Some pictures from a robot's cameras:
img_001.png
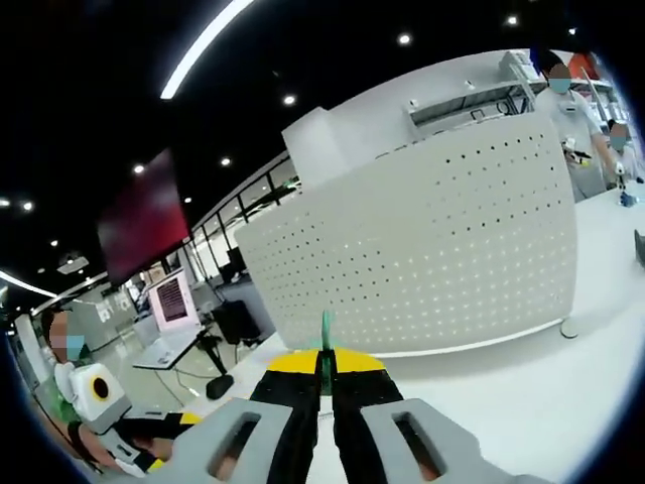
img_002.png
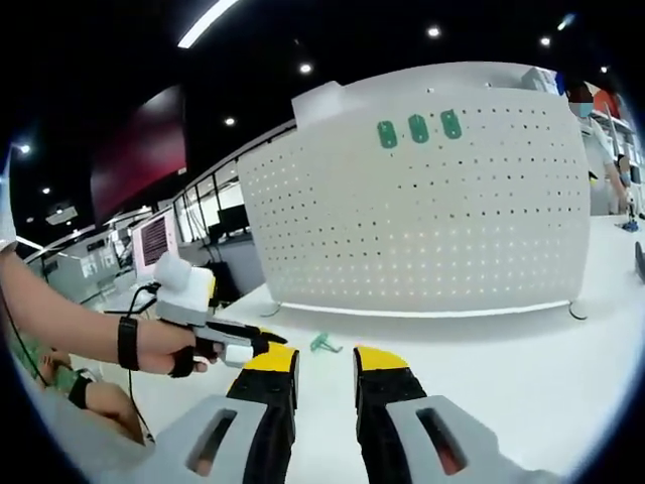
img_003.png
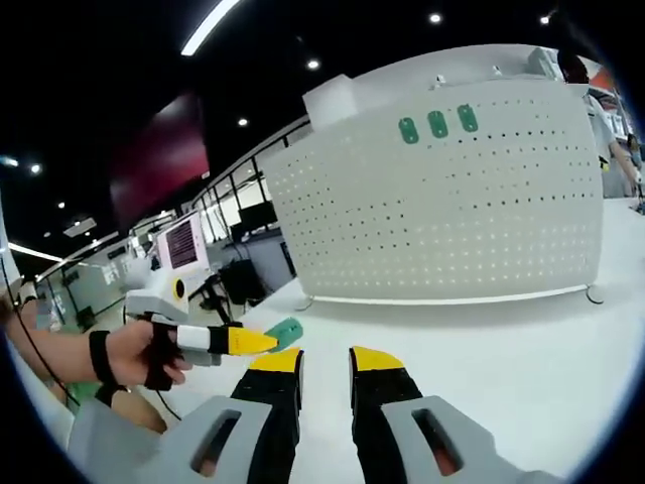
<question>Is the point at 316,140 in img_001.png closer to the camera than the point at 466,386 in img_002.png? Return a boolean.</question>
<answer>False</answer>
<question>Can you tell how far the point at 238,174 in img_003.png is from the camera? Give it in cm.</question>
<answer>469.9 cm</answer>
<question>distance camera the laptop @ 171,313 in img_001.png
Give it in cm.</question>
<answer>69.5 cm</answer>
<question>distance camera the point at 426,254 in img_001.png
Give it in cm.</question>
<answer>31.0 cm</answer>
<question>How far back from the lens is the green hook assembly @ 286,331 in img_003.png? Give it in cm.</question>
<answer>19.8 cm</answer>
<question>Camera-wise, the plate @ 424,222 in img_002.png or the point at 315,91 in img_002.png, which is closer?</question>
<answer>The plate @ 424,222 in img_002.png</answer>
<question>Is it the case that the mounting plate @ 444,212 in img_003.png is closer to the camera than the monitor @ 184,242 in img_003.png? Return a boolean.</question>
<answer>True</answer>
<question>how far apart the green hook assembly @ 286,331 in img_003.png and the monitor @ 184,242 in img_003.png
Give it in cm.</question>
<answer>71.0 cm</answer>
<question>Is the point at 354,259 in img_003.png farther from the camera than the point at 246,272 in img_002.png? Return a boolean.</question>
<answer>False</answer>
